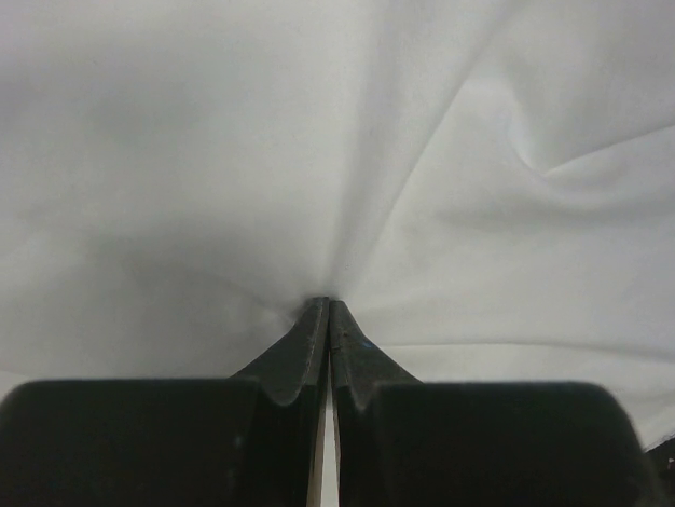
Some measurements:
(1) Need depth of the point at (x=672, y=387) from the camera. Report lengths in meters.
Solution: 0.224 meters.
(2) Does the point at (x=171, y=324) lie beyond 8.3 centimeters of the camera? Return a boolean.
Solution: True
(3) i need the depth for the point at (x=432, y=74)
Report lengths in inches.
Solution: 4.9 inches.
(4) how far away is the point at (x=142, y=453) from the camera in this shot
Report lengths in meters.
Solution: 0.030 meters.
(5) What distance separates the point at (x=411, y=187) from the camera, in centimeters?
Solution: 14.1 centimeters.
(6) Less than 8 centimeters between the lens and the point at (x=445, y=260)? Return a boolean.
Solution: False
